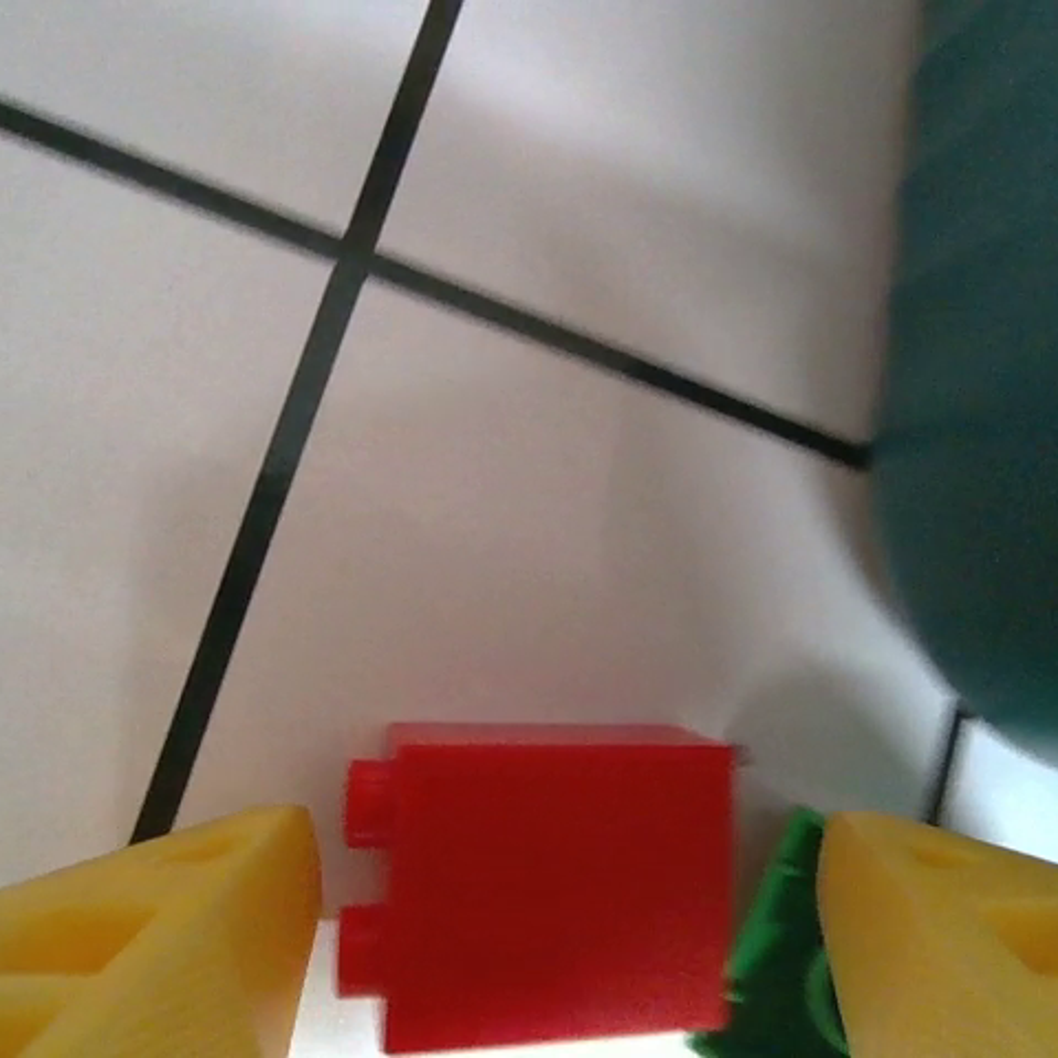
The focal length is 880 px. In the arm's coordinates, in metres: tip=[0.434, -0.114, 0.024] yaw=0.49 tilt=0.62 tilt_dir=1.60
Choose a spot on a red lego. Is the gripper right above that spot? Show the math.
Red lego: pixel (556, 909)
Going straight down, the gripper lands at: (568, 851)
Offset right in the image ≈ -0.001 m
Offset up in the image ≈ -0.006 m
Image right, in the arm's axes = (cos(yaw), sin(yaw)) = (cos(0.49), sin(0.49)) = (0.882, 0.471)
Image up, in the arm's axes = (-sin(yaw), cos(yaw)) = (-0.471, 0.882)
Move = offset right * image right + offset up * image up = -0.001 * (0.882, 0.471) + (-0.006) * (-0.471, 0.882) = (0.002, -0.006) m
New position = tip + move = (0.434, -0.114) + (0.002, -0.006) = (0.436, -0.120) m
Length of the move = sqrt(0.002^2 + (-0.006)^2) = 0.006 m
Lined up (within 0.02 m)? 0.006 < 0.02, so yes
